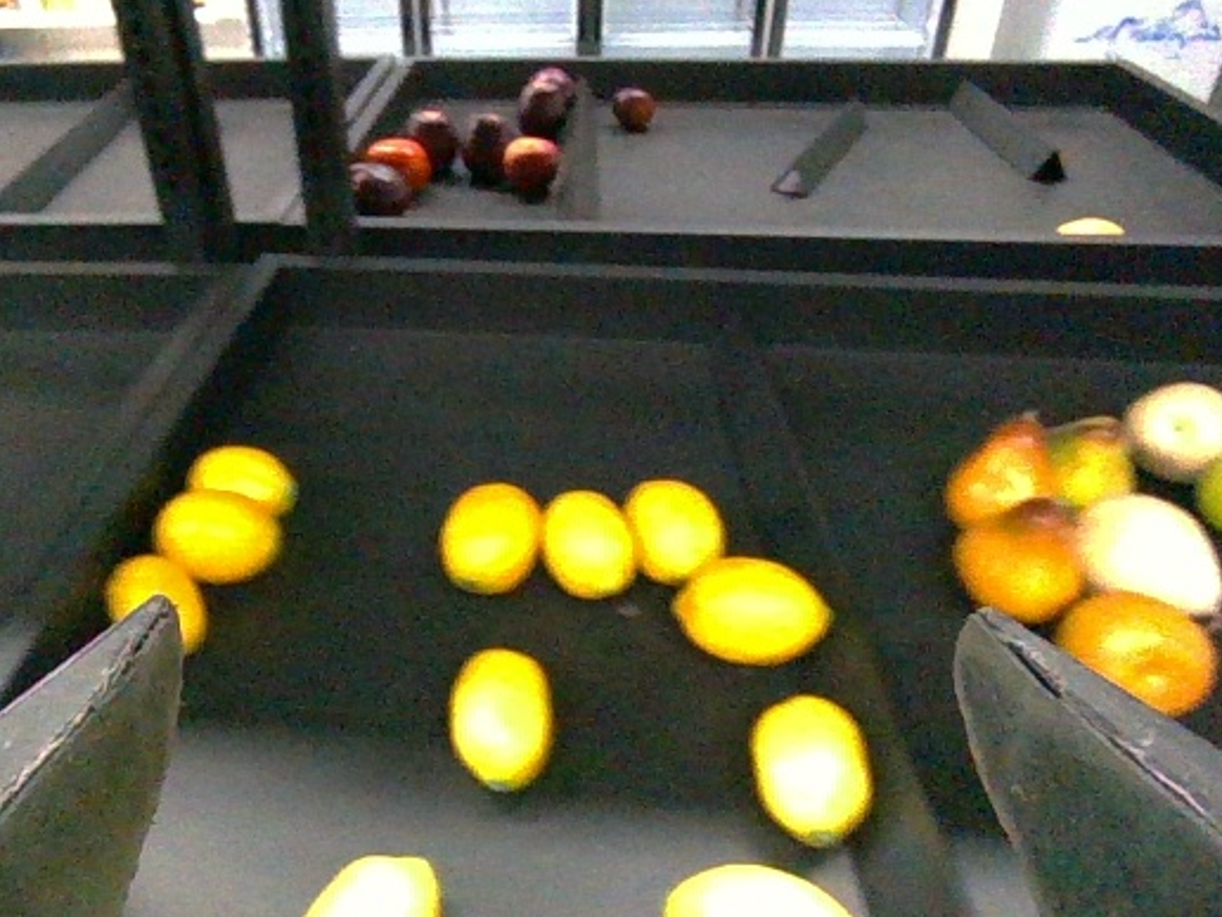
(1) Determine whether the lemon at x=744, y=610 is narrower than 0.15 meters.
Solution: Yes
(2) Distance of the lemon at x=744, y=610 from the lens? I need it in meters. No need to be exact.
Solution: 0.59
